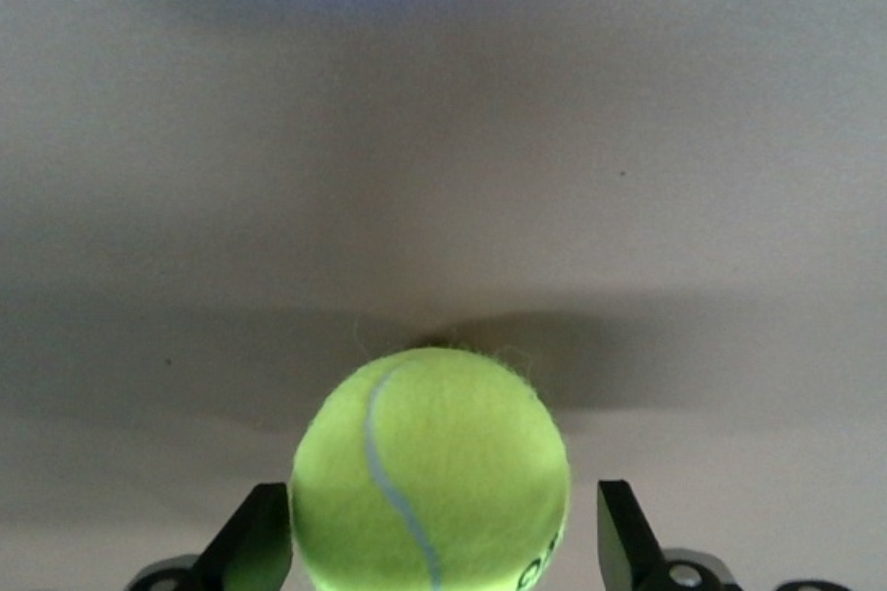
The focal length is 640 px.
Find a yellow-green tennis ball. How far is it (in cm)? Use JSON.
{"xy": [432, 483], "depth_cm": 12.8}
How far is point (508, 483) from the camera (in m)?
0.13
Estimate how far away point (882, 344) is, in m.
0.17
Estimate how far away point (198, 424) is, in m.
0.19
